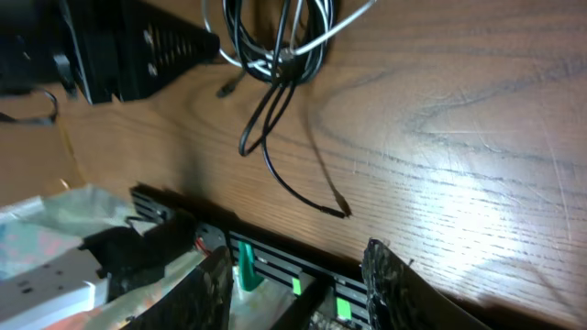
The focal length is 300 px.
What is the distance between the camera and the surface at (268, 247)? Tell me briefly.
I'd say 0.38 m.

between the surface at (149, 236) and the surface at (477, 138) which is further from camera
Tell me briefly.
The more distant is the surface at (149, 236).

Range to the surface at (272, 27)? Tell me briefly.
The depth is 0.28 m.

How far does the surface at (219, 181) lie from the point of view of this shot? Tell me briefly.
0.43 m or so.

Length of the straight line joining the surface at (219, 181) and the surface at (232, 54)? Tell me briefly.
0.18 m

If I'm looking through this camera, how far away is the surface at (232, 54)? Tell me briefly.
Depth: 0.33 m.

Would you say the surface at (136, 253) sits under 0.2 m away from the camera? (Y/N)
N

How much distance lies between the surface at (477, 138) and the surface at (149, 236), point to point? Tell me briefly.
It's about 0.42 m.

